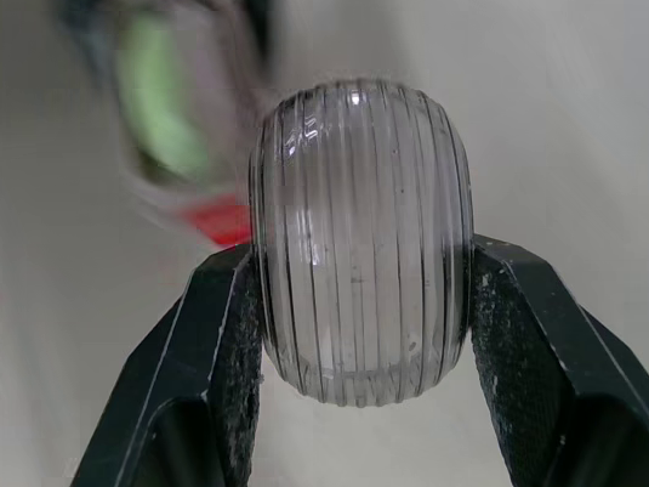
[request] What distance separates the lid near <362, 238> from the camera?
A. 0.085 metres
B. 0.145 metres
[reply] A.
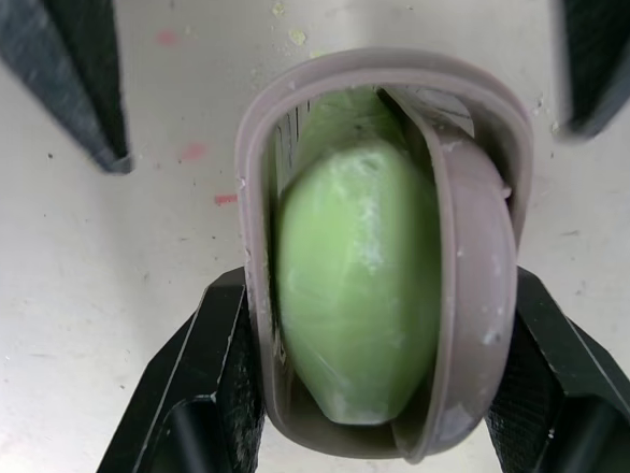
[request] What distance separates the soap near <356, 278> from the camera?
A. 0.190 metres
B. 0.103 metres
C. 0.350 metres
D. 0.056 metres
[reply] D.
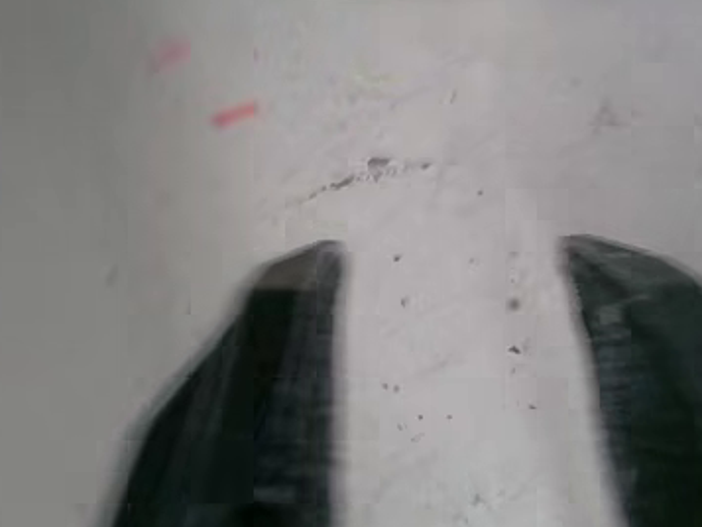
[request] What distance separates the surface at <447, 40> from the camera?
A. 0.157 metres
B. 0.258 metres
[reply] A.
